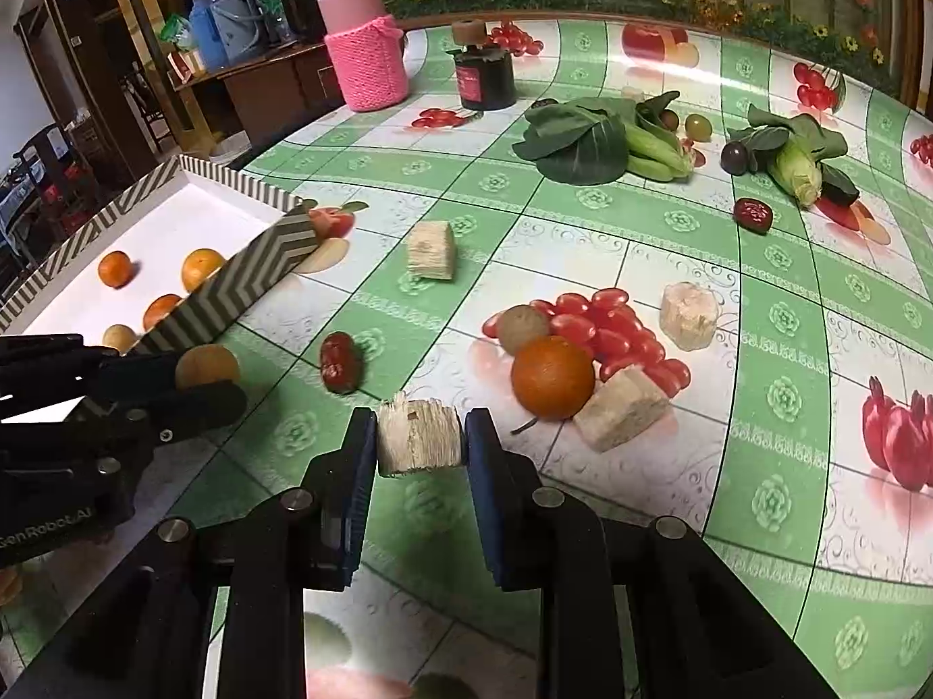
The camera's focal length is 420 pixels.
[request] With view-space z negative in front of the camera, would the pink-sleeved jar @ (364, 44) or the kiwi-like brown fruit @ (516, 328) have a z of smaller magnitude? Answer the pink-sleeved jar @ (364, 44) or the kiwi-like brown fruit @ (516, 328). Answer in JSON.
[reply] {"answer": "the kiwi-like brown fruit"}
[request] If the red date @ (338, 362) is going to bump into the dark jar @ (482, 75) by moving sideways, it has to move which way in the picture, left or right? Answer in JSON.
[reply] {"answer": "right"}
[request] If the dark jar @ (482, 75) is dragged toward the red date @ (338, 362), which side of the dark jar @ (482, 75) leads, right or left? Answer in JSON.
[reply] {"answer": "left"}
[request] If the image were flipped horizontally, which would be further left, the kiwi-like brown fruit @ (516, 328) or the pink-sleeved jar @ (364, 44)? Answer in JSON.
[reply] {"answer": "the kiwi-like brown fruit"}
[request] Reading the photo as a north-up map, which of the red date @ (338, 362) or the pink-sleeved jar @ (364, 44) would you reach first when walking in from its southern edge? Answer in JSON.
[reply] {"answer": "the red date"}
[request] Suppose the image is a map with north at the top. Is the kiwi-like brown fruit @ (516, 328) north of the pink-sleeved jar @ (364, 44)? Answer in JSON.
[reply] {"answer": "no"}
